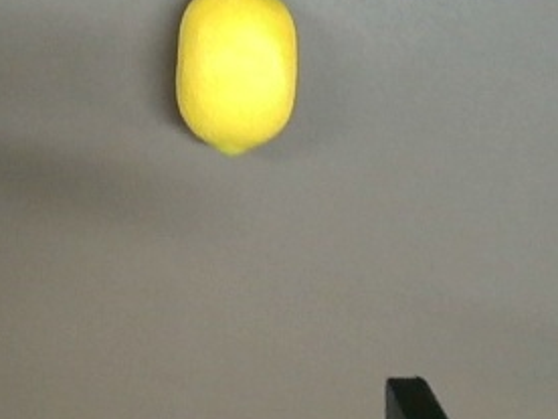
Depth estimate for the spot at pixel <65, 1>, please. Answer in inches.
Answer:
15.4
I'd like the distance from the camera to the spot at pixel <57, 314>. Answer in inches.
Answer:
17.4
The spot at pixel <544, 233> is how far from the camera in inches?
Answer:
18.5
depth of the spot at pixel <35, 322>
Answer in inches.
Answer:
17.4
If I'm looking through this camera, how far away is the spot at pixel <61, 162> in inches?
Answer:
16.4
